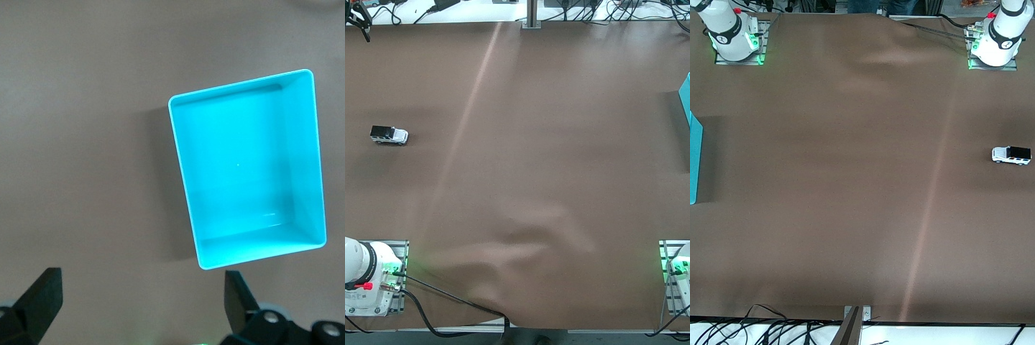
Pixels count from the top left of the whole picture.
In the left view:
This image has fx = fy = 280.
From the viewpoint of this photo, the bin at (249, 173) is 59.0 centimeters away.
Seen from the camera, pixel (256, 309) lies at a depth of 11.5 centimeters.
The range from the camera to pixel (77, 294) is 62.4 centimeters.
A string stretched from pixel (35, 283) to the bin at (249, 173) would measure 51.7 centimeters.
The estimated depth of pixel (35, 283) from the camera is 12.8 centimeters.
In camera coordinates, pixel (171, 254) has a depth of 61.6 centimeters.
